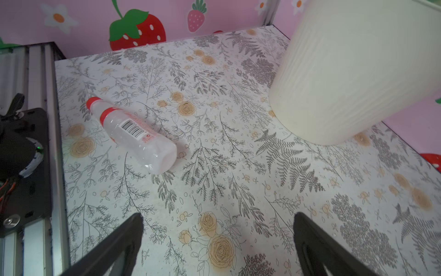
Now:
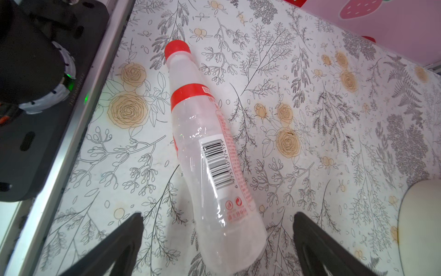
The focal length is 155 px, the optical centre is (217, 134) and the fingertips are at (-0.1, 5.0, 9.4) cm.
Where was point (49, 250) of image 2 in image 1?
[72, 231]
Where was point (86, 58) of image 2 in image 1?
[44, 136]
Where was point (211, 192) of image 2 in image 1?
[135, 140]
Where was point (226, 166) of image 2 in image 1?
[137, 127]
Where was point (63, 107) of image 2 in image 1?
[43, 166]
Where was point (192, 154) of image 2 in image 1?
[119, 134]
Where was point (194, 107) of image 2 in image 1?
[111, 117]
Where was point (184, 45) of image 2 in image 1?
[96, 98]
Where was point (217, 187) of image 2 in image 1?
[136, 136]
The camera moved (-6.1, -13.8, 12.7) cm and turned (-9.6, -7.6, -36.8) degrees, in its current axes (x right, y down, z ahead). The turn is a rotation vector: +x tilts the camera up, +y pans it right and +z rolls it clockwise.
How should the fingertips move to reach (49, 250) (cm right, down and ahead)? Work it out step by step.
In image 1: (72, 231)
Lens distortion: small
With the camera's turn undone = (72, 231) rotated by (9.6, 7.6, 36.8) degrees = (93, 109)
Parallax in y = 109 - 250 = -141 px
Pixels from centre = 109 - 134 = -25 px
Depth = (focal length × move down - pixels from centre × move ahead) / parallax = (155 × (-13.8) - (-25) × 12.7) / (-141) = (-2139 - (-317.5)) / (-141) = -1821.5 / (-141) = 12.9 cm
Right of the camera ≈ -14.1 cm
Down from the camera ≈ 9.1 cm
From the fingertips = (right, down, depth) - fingertips = (-14.1, 9.1, 12.9) - (-0.1, 5.0, 9.4) = (-14.0, 4.1, 3.5) cm
If I closed now, would that point be between the fingertips? no
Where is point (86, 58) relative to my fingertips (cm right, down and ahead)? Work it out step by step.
In image 1: (44, 136)
Lens distortion: small, but non-square pixels can throw off triangulation
Depth ≈ 15.9 cm
Right of the camera ≈ -13.5 cm
Down from the camera ≈ -7.4 cm
From the fingertips = (right, down, depth) - fingertips = (-13.5, -7.4, 15.9) - (-0.1, 5.0, 9.4) = (-13.4, -12.4, 6.5) cm
If I closed now, would that point be between the fingertips? no
